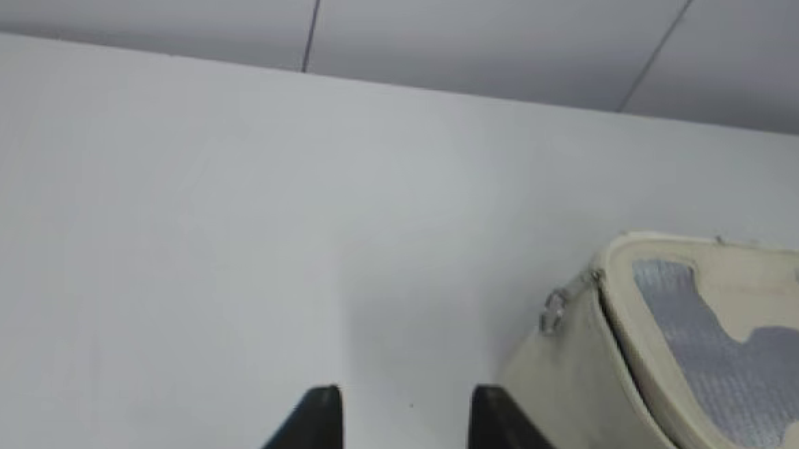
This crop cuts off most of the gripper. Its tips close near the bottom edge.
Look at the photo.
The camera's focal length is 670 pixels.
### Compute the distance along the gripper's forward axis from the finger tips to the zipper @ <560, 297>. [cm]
24.4

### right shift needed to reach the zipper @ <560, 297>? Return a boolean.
true

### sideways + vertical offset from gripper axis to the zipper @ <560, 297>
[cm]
9.0 to the right, then 8.5 down

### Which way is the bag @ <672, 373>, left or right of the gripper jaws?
right

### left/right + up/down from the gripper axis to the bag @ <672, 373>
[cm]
12.8 to the right, then 9.3 down

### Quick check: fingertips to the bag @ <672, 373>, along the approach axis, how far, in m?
0.178

